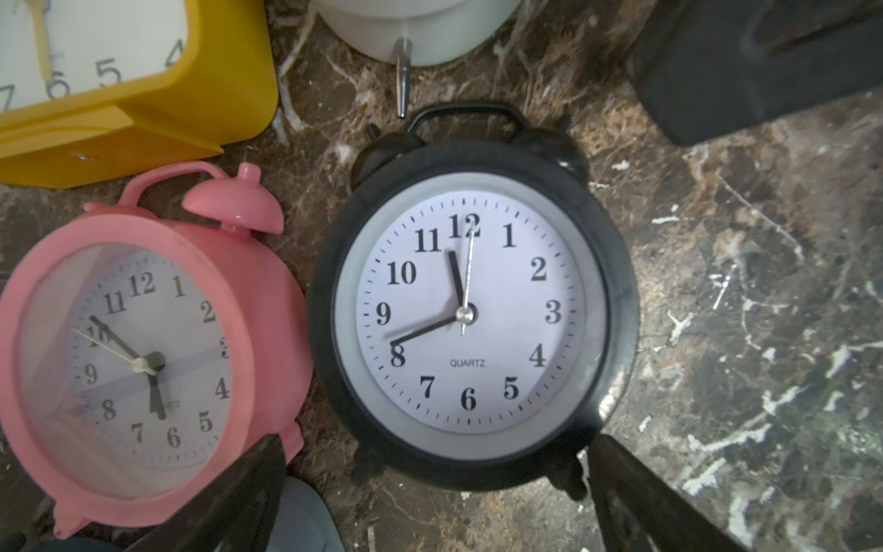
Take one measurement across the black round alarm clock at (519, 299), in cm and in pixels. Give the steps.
Physical span ≈ 10.4 cm
Edges: (313, 278), (638, 312)
Span in the image = √((638 − 313)² + (312 − 278)²) = 327 px
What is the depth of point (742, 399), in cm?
12.8
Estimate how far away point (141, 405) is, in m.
0.122
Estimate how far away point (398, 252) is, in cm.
11.2
